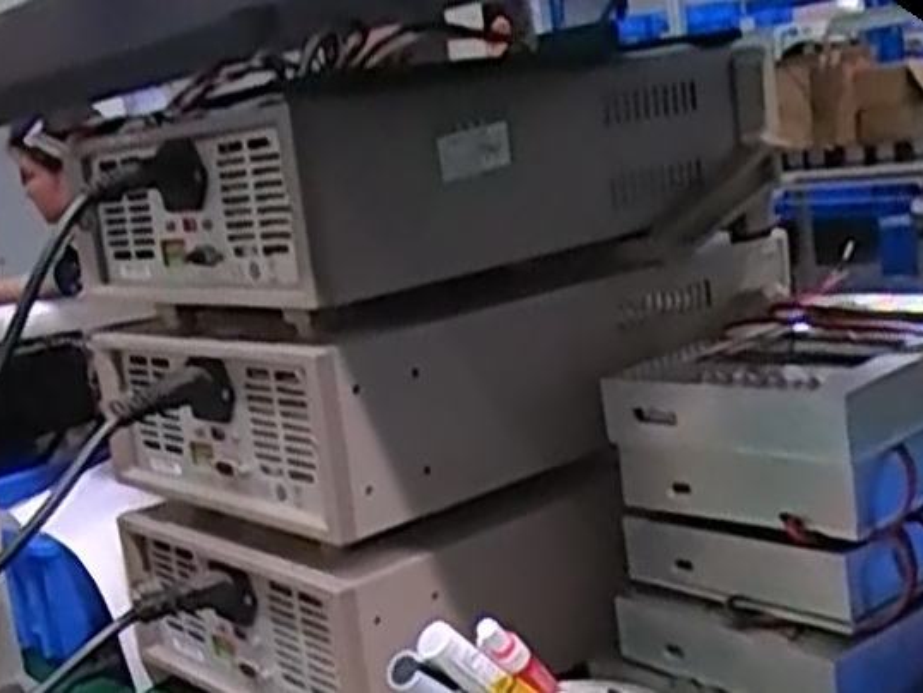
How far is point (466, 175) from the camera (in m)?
0.651
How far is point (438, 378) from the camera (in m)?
0.653
